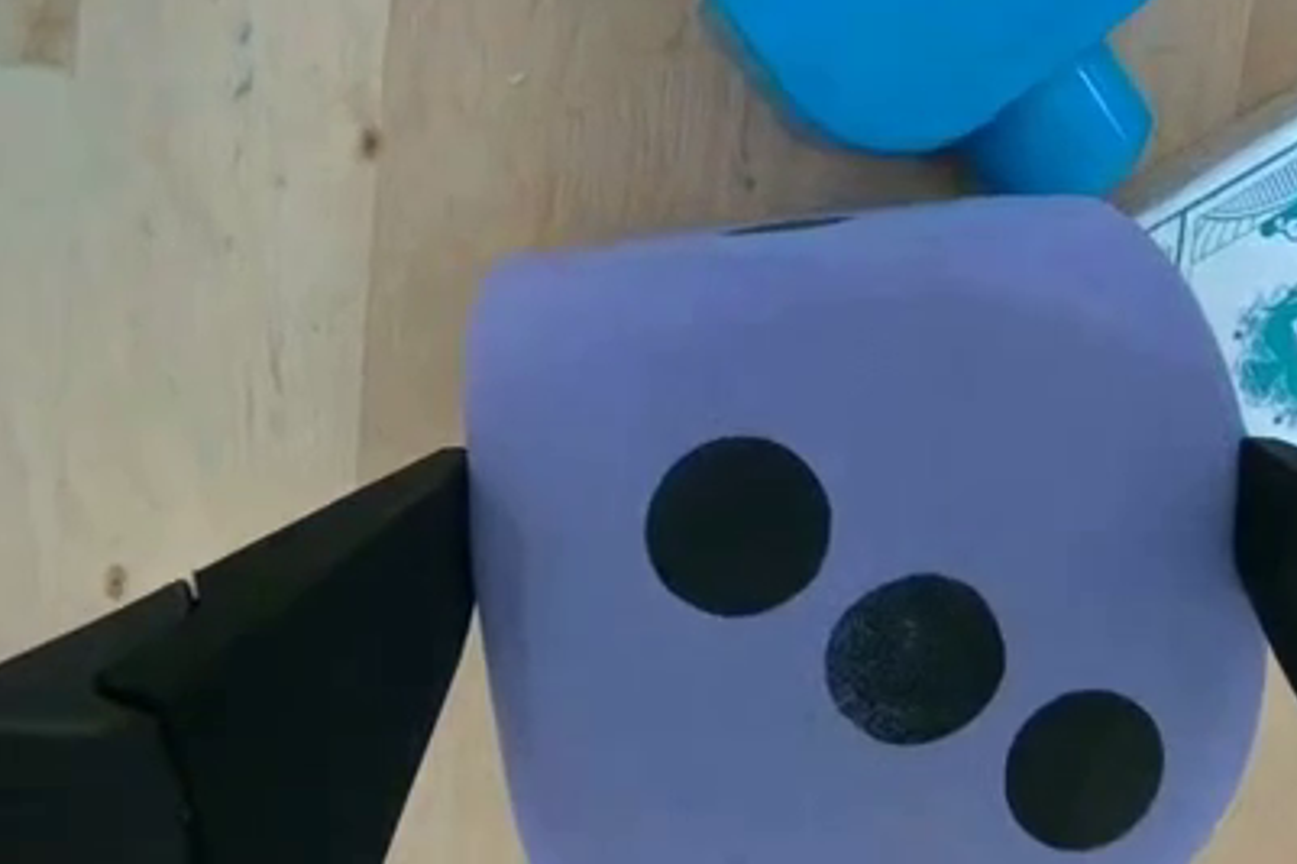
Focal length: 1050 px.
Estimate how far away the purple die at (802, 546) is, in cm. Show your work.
True span ≈ 7.2 cm
Opposite edges: (475, 565), (1231, 522)
Span in the image = √((1231 − 475)² + (565 − 522)²) = 757 px
Distance from the camera = focal length × true span / span in the image = 1050 × 7.2 / 757 = 10.0 cm
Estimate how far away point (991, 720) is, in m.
0.10
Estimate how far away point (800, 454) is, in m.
0.10
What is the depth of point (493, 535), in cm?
9.9
